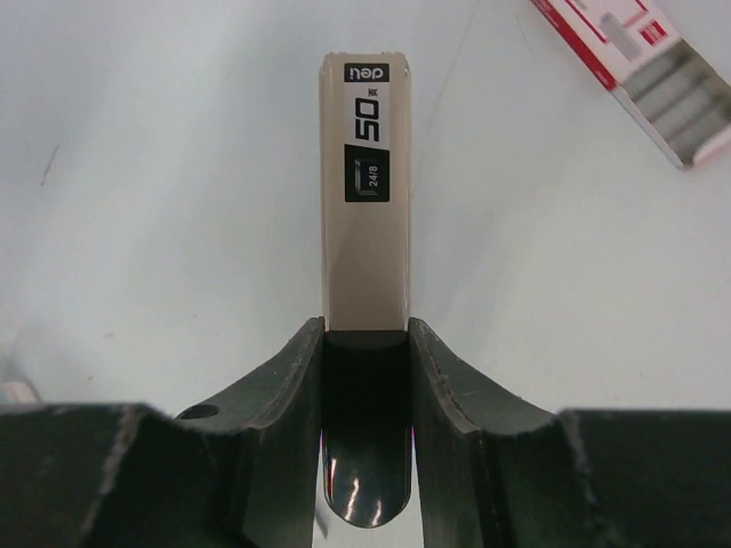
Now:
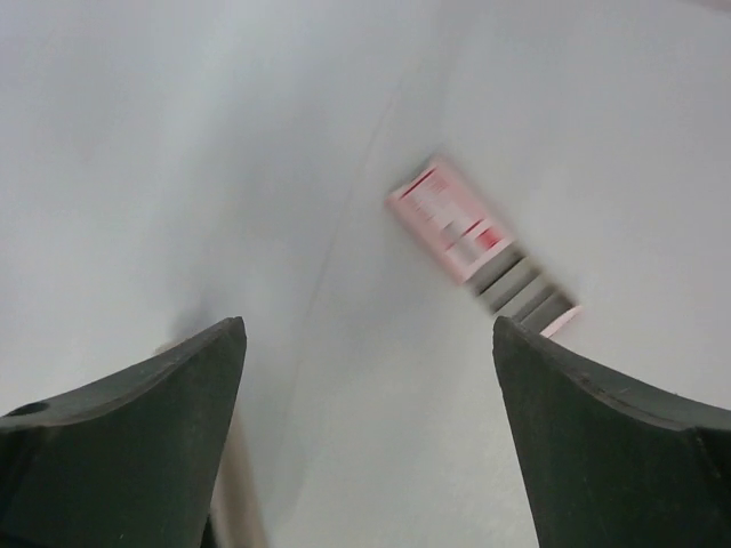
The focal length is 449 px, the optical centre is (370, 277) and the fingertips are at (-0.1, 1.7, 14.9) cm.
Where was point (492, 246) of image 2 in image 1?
[654, 42]
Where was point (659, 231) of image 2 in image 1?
out of view
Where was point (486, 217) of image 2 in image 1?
[648, 8]
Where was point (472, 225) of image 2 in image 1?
[632, 16]
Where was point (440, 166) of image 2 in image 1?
out of view
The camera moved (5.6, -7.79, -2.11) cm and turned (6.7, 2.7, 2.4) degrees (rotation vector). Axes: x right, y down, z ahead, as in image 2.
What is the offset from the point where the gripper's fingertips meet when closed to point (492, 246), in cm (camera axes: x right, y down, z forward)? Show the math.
In image 1: (654, 42)
Lens distortion: small
Without the rotation = (654, 42) rotated by (-6.7, -2.7, -2.4) degrees = (603, 100)
Shift in y = 100 - 246 = -146 px
Pixels from centre = 100 - 277 = -177 px
Depth = (focal length * move down - pixels from centre * move ahead) / shift = (449 * (-7.79) - (-177) * (-2.11)) / (-146) = (-3497.71 - 373.47) / (-146) = -3871.18 / (-146) = 26.5 cm
Right of the camera = (x - centre x) * depth / focal length = (492 - 370) * 26.5 / 449 = 7.2 cm
Down from the camera = (y - centre y) * depth / focal length = (246 - 277) * 26.5 / 449 = -1.8 cm
Offset = (right, down, depth) - fingertips = (7.2, -1.8, 26.5) - (-0.1, 1.7, 14.9) = (7.3, -3.5, 11.6) cm
Between the fingers? no
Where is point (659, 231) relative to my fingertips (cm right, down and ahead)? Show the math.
In image 1: out of view, so can't triangulate
Depth by eye ~ 26.2 cm
Right of the camera ~ 17.1 cm
Down from the camera ~ -2.7 cm
Offset = (right, down, depth) - fingertips = (17.1, -2.7, 26.2) - (-0.1, 1.7, 14.9) = (17.2, -4.4, 11.3) cm
Between the fingers? no
